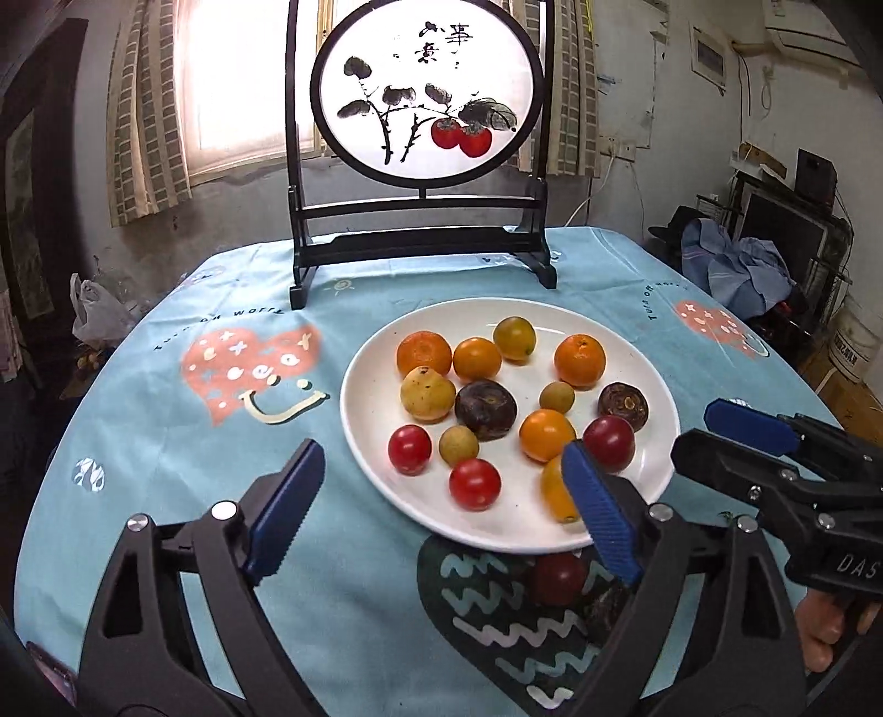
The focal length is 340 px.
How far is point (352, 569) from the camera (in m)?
0.157
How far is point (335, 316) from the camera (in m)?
0.358
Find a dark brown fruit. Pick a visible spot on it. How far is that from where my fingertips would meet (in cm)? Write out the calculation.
Where the fingertips would meet: at (441, 438), depth ≈ 13.1 cm
Dark brown fruit: at (485, 407), depth ≈ 22.5 cm
Forward = object depth − fingertip depth = 22.5 − 13.1 = 9.4 cm
Right of the fingertips ≈ 3.0 cm
Down from the fingertips ≈ 0.4 cm
Straight-line distance = √(forward² + right² + down²) = √(9.4² + 3.0² + 0.4²) = 9.9 cm
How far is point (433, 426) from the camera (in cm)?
24.1
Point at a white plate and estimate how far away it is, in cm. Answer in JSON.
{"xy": [516, 524], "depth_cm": 17.6}
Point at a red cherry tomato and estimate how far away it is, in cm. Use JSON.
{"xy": [473, 483], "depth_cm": 17.6}
